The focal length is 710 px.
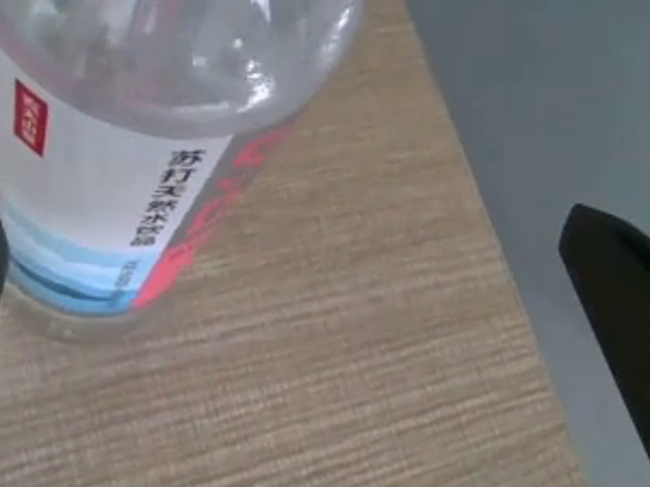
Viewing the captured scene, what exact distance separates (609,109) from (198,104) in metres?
1.545

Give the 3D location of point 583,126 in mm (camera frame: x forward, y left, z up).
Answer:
(1472, -498, 229)

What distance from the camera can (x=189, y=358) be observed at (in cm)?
23.6

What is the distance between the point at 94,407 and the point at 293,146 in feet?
0.420

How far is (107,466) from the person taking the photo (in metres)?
0.213

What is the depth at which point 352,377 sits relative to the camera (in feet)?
0.853

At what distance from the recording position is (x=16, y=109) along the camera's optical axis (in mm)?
108

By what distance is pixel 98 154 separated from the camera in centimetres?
10.8

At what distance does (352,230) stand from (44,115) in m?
0.185

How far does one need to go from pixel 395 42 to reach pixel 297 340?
0.484 feet

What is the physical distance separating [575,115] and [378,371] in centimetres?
132.7

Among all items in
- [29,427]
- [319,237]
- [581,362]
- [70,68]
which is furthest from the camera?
[581,362]

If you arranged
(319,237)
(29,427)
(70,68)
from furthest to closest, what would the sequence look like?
(319,237) > (29,427) > (70,68)

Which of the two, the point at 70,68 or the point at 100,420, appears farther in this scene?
the point at 100,420

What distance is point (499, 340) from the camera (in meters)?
0.293

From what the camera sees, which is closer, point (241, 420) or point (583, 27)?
point (241, 420)

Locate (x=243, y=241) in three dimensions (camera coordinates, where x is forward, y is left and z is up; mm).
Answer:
(259, 31, 1)

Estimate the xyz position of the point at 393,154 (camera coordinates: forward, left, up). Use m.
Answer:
(0.302, -0.027, 0.037)

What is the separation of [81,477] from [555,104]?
4.597 feet

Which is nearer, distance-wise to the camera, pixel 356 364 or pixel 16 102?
pixel 16 102

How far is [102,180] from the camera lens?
115 millimetres

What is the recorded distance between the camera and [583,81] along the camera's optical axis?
1.517 meters

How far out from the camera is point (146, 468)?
21.8 centimetres
